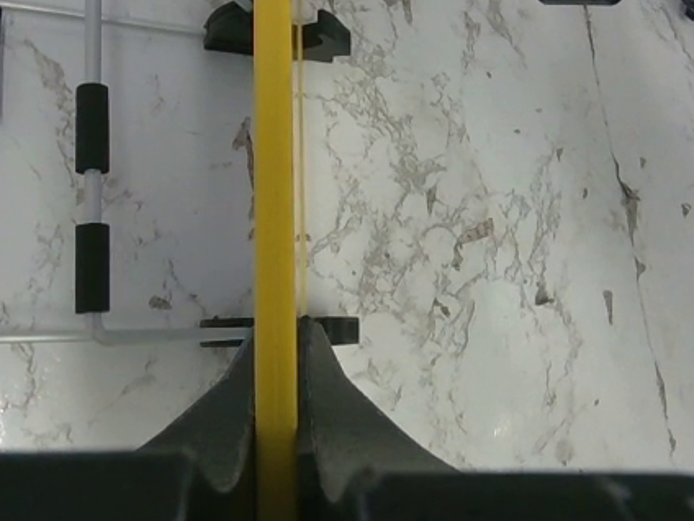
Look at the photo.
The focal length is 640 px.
In this image, the depth of the point at (477, 267) is roughly 37 cm.
In this image, the depth of the point at (680, 10) is roughly 47 cm.
In this image, the depth of the point at (457, 453) is roughly 35 cm.
In this image, the depth of the point at (585, 197) is roughly 41 cm.
In this image, the depth of the point at (459, 439) is roughly 35 cm.
In this image, the depth of the point at (650, 195) is roughly 43 cm.
The Euclidean distance from the point at (457, 453) to the point at (396, 117) measures 19 cm.
The direct distance between the point at (680, 10) and the point at (477, 267) works out to 26 cm.
